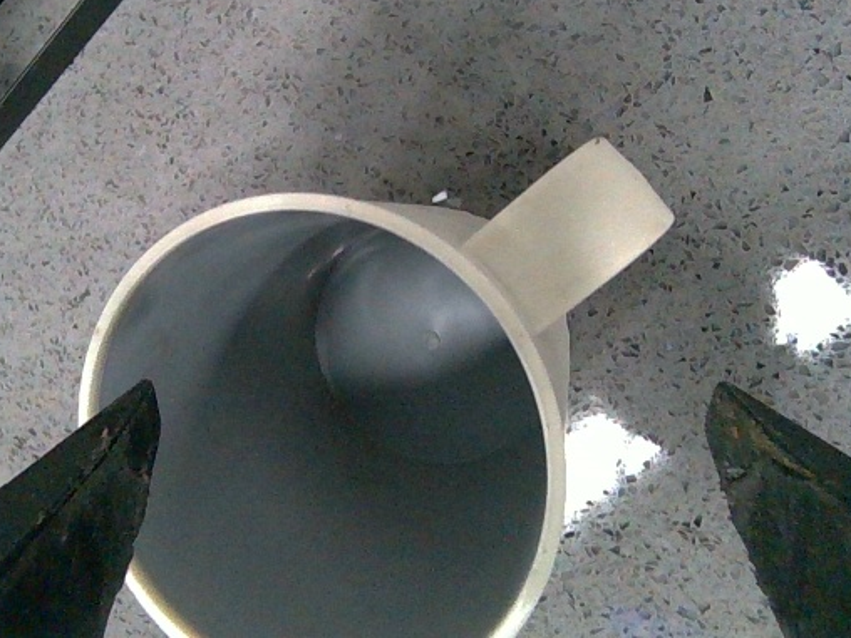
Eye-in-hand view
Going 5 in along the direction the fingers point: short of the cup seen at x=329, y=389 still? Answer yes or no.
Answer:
no
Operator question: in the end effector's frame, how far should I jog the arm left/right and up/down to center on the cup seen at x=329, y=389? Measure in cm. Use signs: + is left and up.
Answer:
1.8, -7.1
